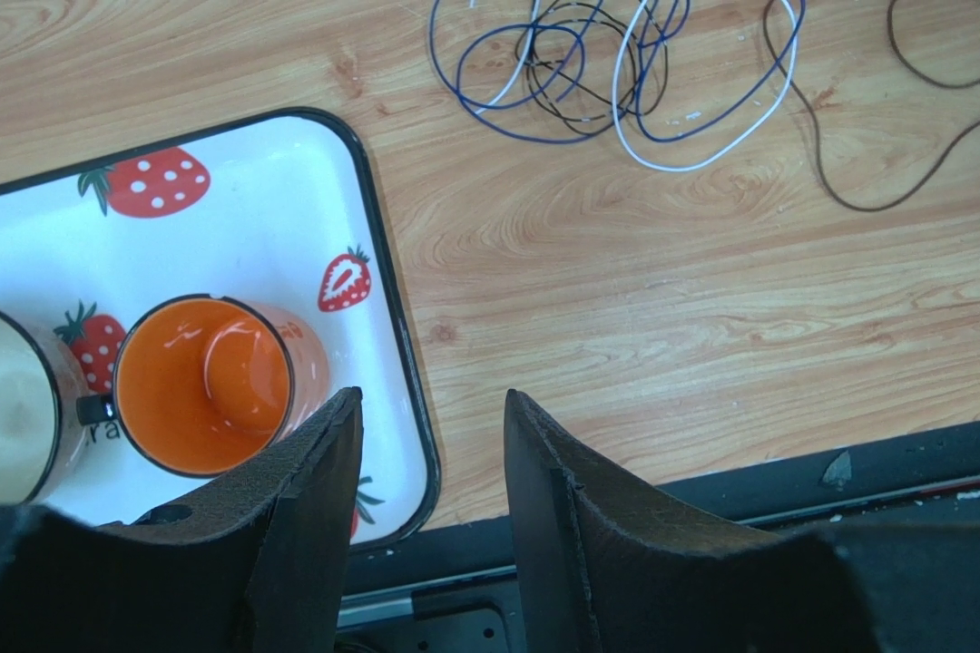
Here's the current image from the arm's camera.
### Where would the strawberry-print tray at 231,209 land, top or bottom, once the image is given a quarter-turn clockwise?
top

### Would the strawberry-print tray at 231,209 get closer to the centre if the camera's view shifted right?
no

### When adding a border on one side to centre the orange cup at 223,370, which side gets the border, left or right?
left

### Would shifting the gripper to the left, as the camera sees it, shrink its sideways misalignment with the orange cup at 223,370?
yes

